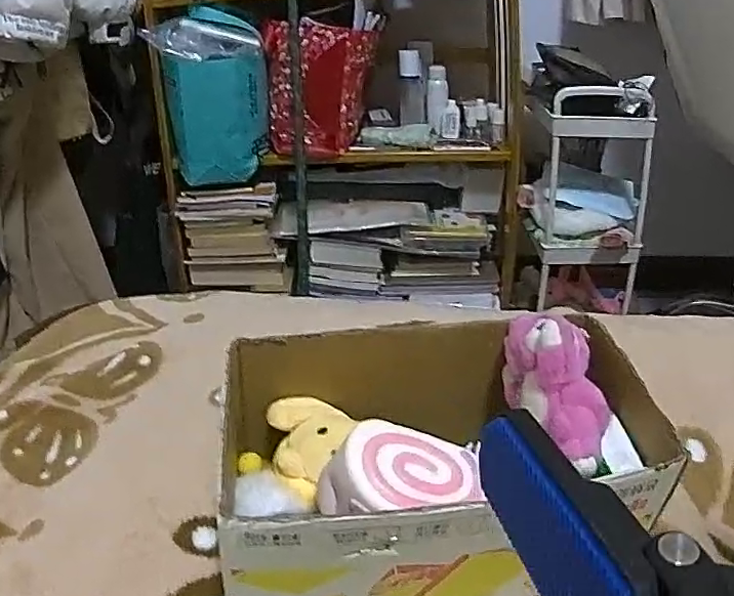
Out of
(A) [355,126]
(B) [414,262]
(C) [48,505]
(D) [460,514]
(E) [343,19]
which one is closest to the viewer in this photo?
(D) [460,514]

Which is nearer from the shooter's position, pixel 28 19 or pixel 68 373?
pixel 68 373

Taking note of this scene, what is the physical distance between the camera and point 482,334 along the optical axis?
41.0 centimetres

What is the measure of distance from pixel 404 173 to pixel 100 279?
0.644 meters

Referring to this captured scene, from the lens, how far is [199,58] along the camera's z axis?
101.2 cm

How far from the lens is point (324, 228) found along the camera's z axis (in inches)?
49.14

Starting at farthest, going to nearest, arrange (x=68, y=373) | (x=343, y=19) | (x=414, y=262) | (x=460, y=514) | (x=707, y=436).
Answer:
1. (x=414, y=262)
2. (x=343, y=19)
3. (x=68, y=373)
4. (x=707, y=436)
5. (x=460, y=514)

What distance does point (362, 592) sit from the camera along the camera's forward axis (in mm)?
307

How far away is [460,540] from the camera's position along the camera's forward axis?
11.50 inches

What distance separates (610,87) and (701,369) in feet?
1.954

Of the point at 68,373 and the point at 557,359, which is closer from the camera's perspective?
the point at 557,359

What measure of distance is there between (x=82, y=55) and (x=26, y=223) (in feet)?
1.188

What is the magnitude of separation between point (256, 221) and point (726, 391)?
36.20 inches

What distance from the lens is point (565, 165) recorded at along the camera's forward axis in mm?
1227

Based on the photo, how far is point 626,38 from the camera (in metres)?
1.285

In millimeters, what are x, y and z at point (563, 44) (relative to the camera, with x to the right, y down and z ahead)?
(472, -554, 1318)

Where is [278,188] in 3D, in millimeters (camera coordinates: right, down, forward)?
(-172, -213, 1219)

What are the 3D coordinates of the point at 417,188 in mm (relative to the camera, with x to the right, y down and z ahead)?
(107, -219, 1280)

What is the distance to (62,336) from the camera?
61.8 cm

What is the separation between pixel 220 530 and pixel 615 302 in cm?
136.4

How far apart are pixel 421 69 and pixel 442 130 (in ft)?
0.420

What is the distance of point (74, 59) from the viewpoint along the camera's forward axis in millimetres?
1051

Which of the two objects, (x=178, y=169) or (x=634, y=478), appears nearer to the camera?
(x=634, y=478)
